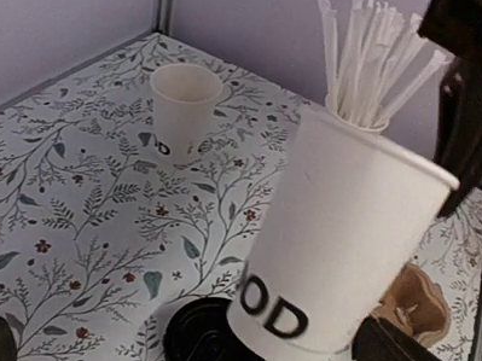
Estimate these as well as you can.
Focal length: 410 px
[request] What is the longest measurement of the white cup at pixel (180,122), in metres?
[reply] 0.120
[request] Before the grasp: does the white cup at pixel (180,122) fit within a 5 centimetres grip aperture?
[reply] No
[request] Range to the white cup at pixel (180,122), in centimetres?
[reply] 48.3
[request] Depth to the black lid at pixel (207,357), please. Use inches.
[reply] 12.8
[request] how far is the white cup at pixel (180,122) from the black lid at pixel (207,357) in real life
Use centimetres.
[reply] 26.4
